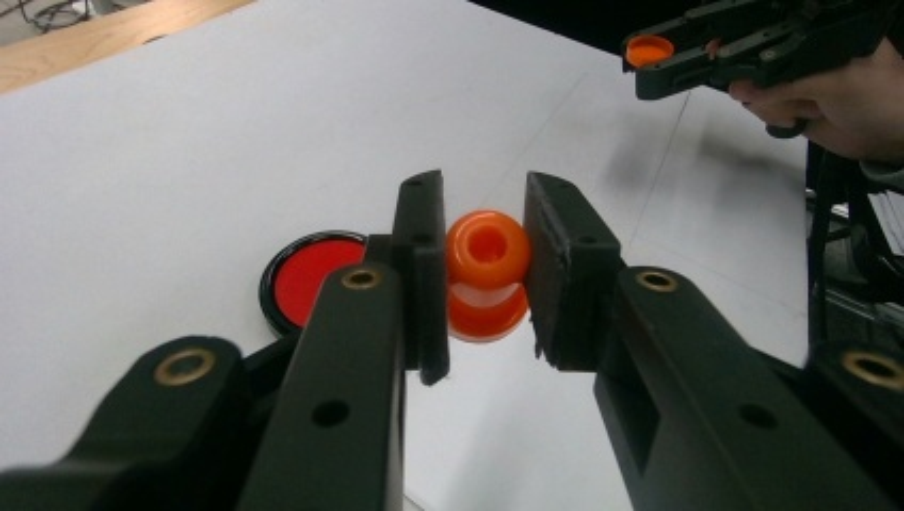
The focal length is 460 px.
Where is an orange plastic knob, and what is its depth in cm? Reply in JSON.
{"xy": [487, 243], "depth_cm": 10.4}
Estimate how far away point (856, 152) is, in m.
0.31
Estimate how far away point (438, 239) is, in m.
0.08
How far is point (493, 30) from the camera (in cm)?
45.9
